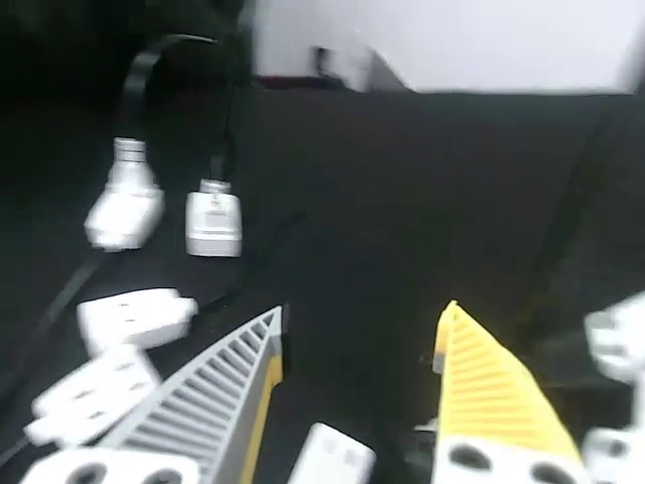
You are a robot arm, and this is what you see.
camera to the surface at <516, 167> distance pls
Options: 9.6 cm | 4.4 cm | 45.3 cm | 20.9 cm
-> 45.3 cm
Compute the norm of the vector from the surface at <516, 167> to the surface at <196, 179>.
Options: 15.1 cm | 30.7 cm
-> 30.7 cm
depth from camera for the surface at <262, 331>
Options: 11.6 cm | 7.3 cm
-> 11.6 cm
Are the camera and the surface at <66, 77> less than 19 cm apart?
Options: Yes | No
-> No
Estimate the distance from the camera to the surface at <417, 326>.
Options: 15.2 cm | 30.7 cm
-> 30.7 cm
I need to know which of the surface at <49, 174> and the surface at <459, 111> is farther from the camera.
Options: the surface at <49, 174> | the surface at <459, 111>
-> the surface at <459, 111>
